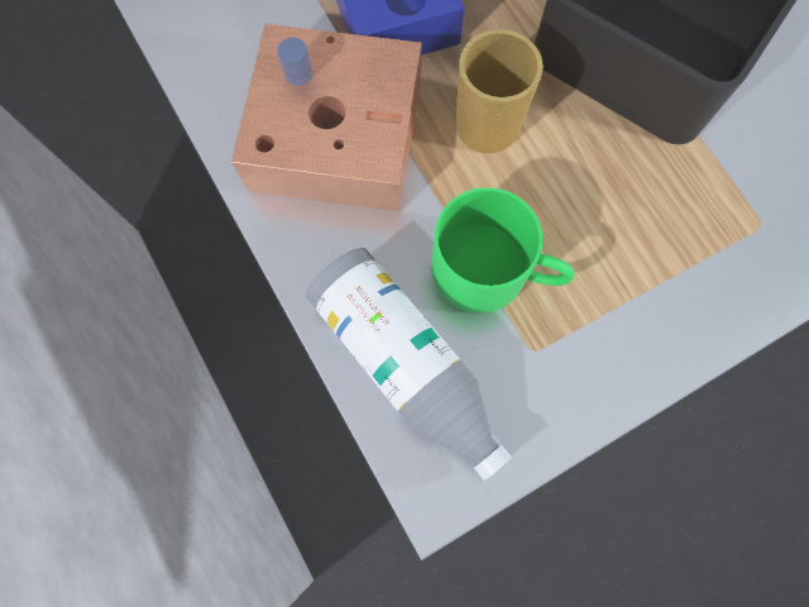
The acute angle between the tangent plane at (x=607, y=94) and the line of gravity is 0 degrees.
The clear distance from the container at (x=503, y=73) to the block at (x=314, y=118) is 4.0cm.
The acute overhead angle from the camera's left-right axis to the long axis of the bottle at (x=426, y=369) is 51 degrees.
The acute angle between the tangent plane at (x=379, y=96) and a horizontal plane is 0 degrees.
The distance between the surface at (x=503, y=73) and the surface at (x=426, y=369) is 30.1cm.
